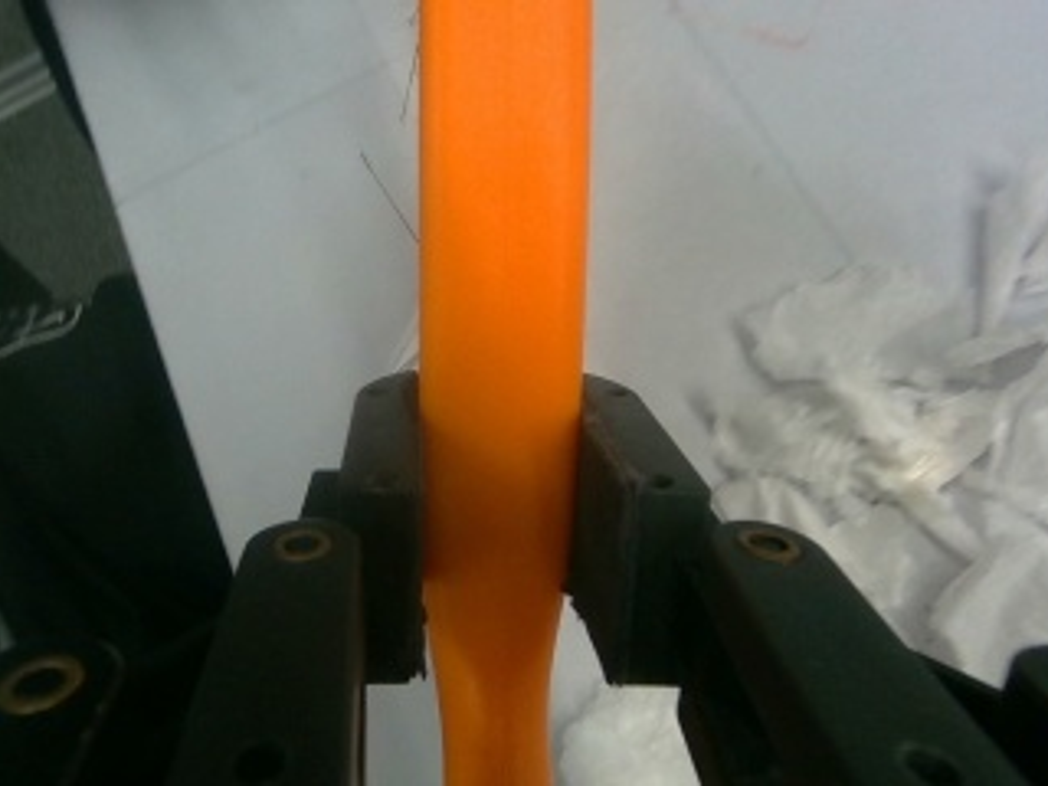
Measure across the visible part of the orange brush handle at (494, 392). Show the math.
Real size ≈ 2.0 cm
Endpoints: (420, 392), (577, 393)
Size in pixels = √((577 − 420)² + (393 − 392)²) = 157 px
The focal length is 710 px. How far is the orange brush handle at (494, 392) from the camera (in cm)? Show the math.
Depth = focal length × real size ÷ size in pixels = 710 × 2.0 ÷ 157 = 9.0 cm
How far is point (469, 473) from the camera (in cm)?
9.3
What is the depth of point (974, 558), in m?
0.176
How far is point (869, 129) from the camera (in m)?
0.206
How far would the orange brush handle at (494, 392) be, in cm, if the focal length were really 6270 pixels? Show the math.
Depth = focal length × real size ÷ size in pixels = 6270 × 2.0 ÷ 157 = 79.9 cm
